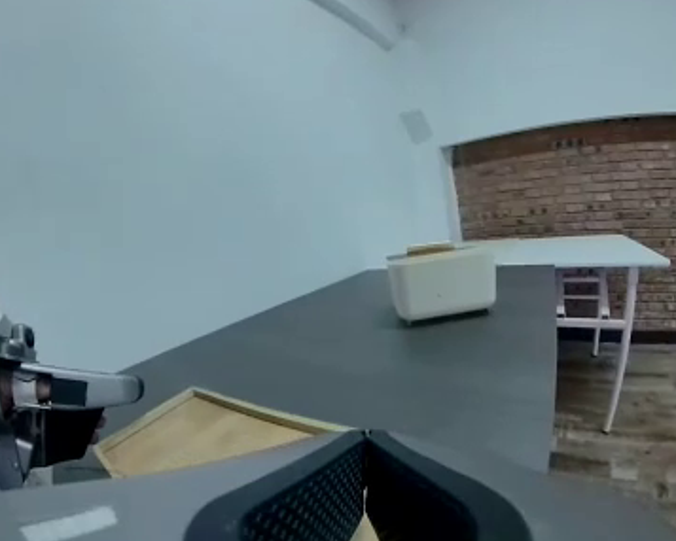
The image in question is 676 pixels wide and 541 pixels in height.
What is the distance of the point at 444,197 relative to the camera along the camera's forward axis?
5.663ft

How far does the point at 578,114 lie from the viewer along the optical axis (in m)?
1.177

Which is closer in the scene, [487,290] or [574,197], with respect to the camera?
[487,290]

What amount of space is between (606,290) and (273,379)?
114.6cm

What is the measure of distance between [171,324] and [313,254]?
0.546 metres

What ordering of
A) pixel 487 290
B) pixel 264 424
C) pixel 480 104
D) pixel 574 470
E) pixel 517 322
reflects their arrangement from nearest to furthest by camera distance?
pixel 264 424
pixel 517 322
pixel 487 290
pixel 574 470
pixel 480 104

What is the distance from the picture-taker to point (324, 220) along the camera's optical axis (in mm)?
1121

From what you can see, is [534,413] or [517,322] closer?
[534,413]

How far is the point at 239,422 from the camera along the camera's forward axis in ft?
0.687

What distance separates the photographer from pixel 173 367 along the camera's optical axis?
537 mm

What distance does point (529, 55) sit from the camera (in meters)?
1.254

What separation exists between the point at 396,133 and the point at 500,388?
5.413ft

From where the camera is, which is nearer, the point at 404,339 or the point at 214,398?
the point at 214,398

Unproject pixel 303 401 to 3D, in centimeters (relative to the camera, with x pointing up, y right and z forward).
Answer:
(-17.0, -4.7, 34.9)

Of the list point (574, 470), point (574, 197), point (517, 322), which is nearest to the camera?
point (517, 322)

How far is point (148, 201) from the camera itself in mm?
652

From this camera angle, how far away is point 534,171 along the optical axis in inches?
58.82

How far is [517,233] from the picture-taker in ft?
5.363

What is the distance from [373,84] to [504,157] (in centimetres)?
91.9

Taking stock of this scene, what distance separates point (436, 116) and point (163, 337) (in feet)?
6.226

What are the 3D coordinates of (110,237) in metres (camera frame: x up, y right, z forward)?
(0.085, -0.521, 0.581)

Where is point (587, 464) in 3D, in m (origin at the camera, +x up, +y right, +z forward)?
(-0.689, 0.893, 0.661)

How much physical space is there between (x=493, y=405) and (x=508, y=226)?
68.84 inches
